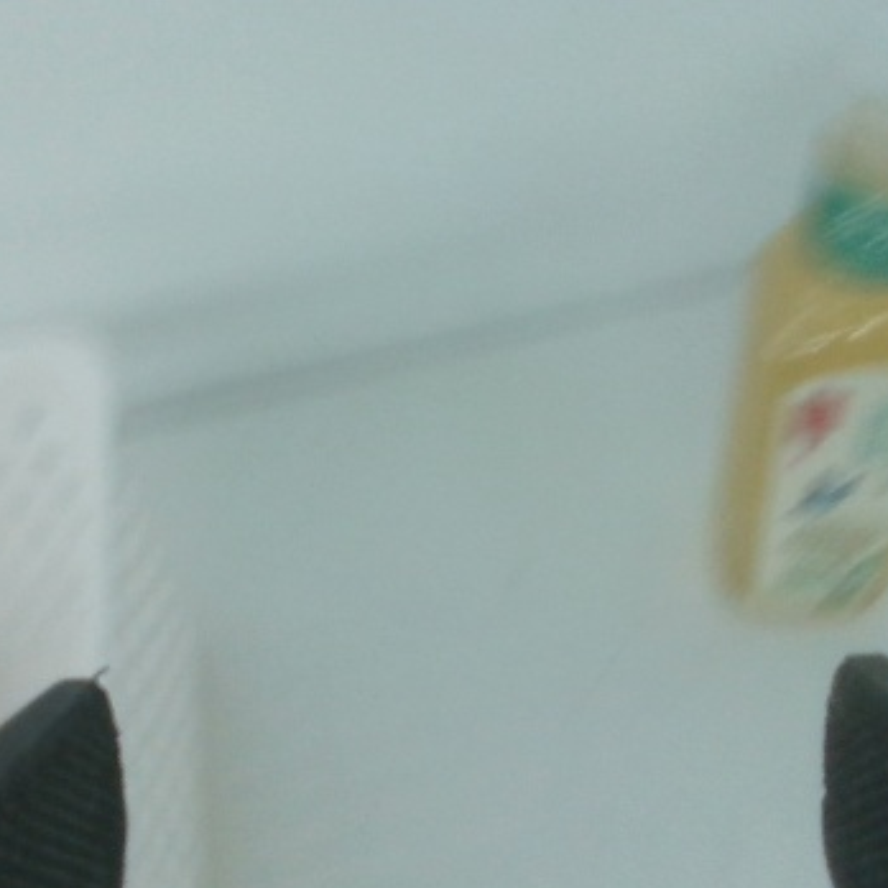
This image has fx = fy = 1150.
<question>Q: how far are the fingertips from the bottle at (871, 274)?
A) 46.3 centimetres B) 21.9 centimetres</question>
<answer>B) 21.9 centimetres</answer>
